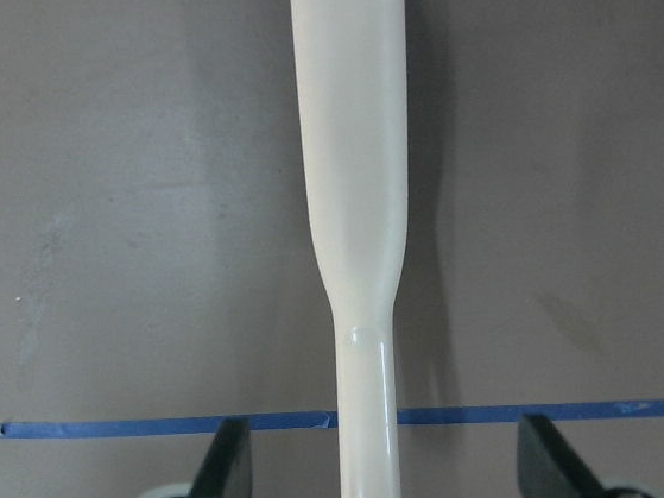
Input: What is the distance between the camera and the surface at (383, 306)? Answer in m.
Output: Roughly 0.215 metres from the viewpoint.
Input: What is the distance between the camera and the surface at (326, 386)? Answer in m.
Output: Roughly 0.291 metres from the viewpoint.
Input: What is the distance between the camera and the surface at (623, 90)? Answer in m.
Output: Roughly 0.238 metres from the viewpoint.
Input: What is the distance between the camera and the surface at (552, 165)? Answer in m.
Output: Roughly 0.249 metres from the viewpoint.
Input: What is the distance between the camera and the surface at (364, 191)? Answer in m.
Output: Roughly 0.204 metres from the viewpoint.
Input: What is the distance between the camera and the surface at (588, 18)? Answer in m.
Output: Roughly 0.230 metres from the viewpoint.
